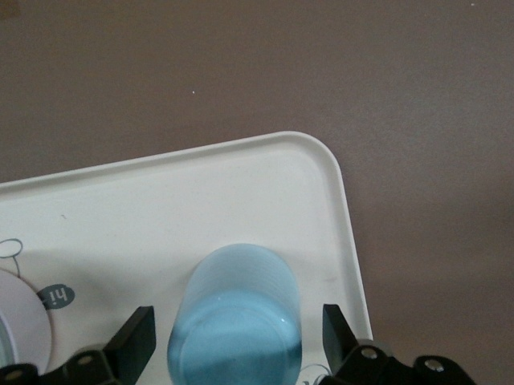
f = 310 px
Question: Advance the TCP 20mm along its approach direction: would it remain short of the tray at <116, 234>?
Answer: Yes

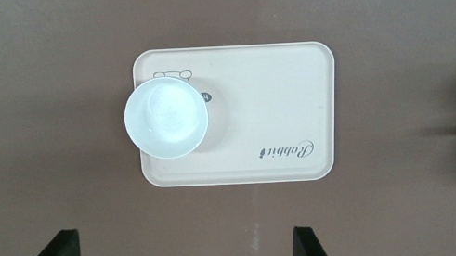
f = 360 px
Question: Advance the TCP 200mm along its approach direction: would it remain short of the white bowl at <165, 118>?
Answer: Yes

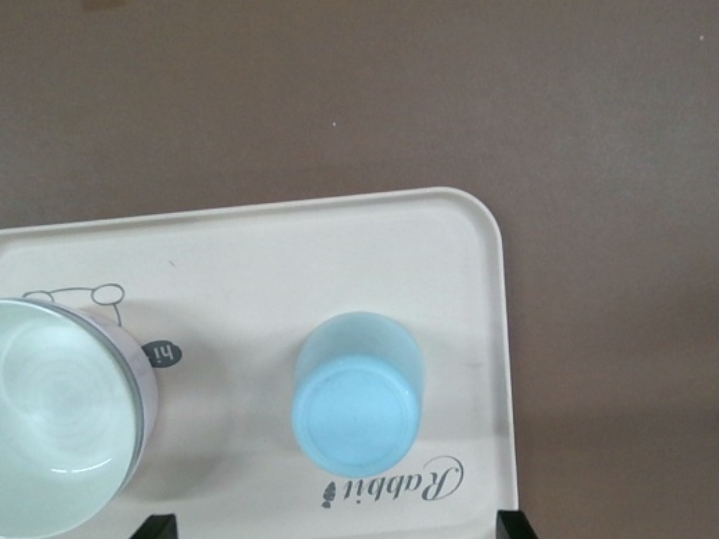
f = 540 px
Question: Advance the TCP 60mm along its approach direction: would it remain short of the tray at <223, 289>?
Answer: Yes

